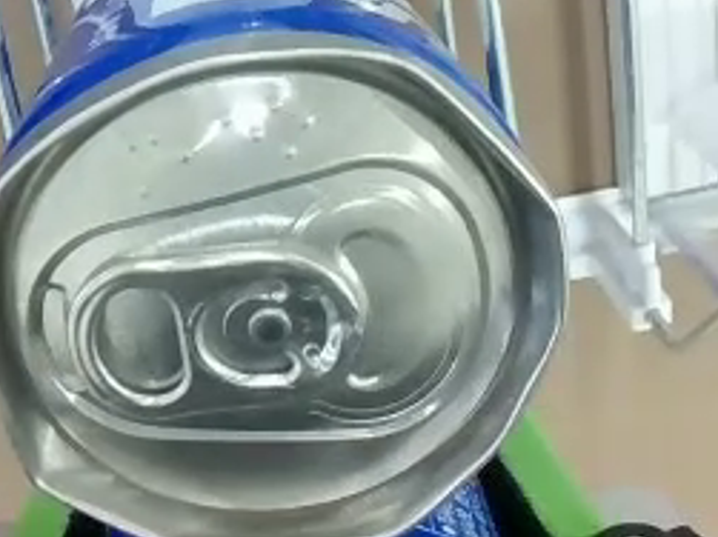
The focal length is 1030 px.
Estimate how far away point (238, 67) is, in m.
0.077
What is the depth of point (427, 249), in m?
0.083
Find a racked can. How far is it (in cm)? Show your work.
Position in the image: (270, 267)
Edges: (25, 126), (534, 381)
Span in pixels = sqrt((534 - 25)^2 + (381 - 126)^2) = 569 px
Physical span ≈ 4.8 cm
Depth = focal length * physical span / span in pixels = 1030 * 4.8 / 569 = 8.7 cm
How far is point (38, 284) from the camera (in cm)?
8.2
